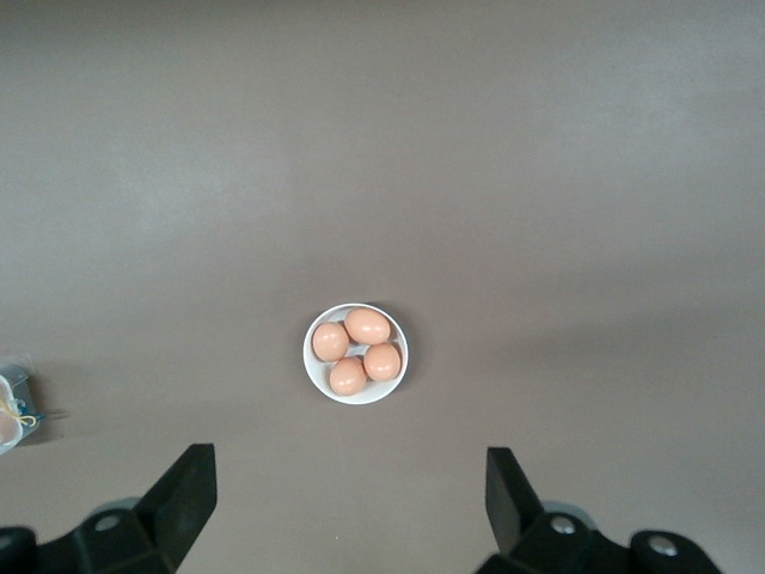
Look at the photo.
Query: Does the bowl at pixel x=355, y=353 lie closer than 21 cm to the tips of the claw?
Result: No
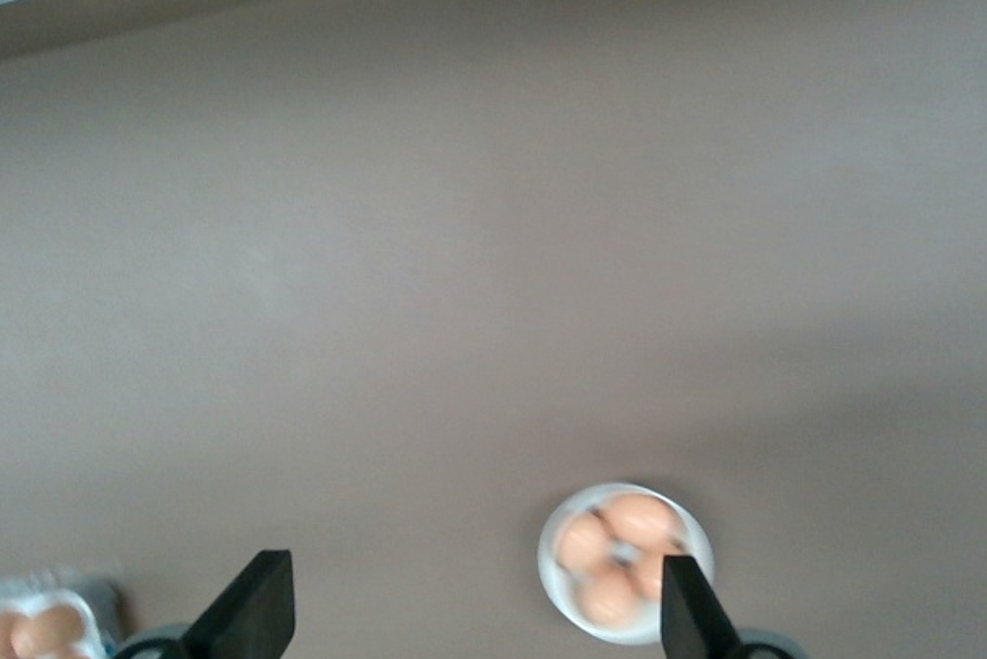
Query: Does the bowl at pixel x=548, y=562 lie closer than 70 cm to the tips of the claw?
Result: Yes
